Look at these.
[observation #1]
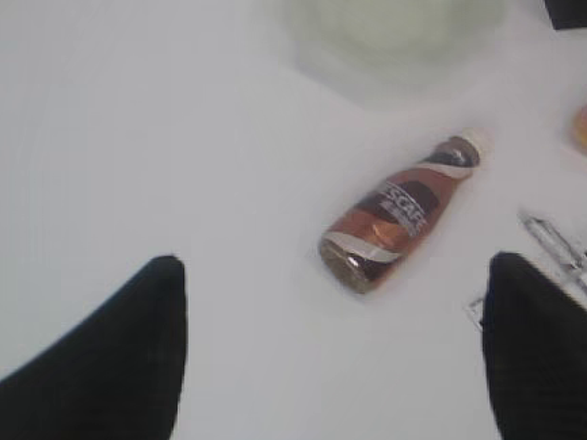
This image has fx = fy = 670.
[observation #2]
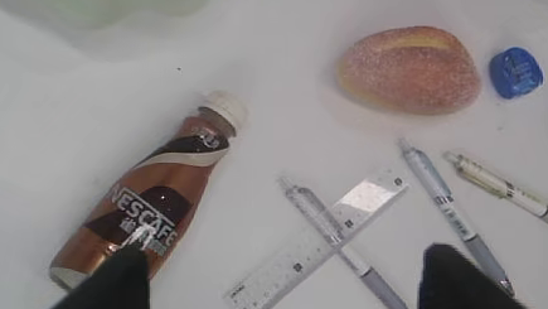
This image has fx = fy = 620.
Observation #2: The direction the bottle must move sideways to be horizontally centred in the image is right.
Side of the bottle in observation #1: right.
